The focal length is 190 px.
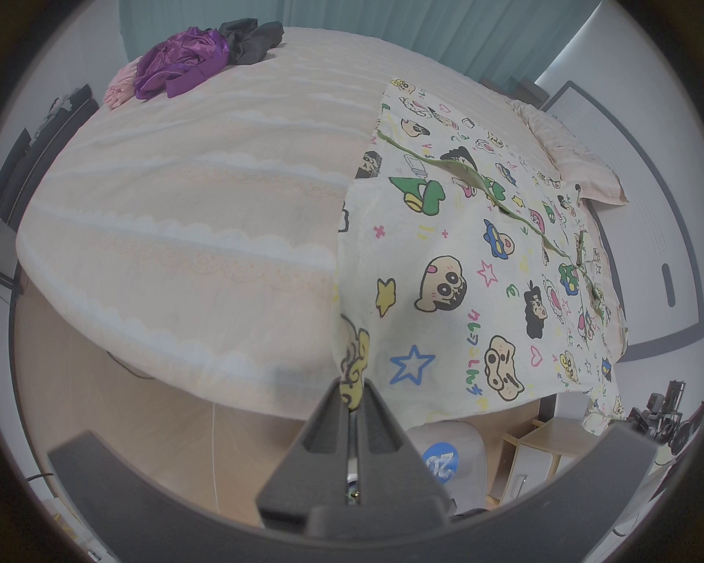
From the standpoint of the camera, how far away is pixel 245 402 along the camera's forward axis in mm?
103

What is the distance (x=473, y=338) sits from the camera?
0.389 feet

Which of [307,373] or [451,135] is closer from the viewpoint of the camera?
[307,373]

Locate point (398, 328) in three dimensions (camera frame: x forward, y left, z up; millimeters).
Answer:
(116, -30, -30)

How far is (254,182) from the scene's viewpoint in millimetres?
128

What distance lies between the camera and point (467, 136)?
22.8 cm

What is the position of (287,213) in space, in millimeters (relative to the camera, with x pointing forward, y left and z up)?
(126, 45, 49)

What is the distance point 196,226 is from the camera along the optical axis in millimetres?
109

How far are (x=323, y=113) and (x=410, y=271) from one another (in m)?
0.207

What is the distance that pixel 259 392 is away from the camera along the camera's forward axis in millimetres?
101

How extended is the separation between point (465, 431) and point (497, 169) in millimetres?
486

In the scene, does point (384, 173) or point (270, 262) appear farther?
point (384, 173)

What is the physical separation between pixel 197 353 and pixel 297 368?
0.066 metres

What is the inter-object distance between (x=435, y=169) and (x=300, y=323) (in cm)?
19.3

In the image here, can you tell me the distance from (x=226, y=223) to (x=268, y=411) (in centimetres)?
13.2

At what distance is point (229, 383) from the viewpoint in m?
0.098

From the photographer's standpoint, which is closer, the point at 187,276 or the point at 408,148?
the point at 187,276

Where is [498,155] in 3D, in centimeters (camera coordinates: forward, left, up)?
(23.8, -25.7, 22.0)

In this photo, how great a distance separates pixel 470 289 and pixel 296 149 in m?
0.188

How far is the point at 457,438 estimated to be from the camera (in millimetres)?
273

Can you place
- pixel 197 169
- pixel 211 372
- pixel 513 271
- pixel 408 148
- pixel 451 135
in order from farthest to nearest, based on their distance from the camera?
pixel 451 135
pixel 408 148
pixel 513 271
pixel 197 169
pixel 211 372

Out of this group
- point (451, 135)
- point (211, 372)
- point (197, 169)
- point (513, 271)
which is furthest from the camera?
point (451, 135)

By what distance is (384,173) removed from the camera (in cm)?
14.6
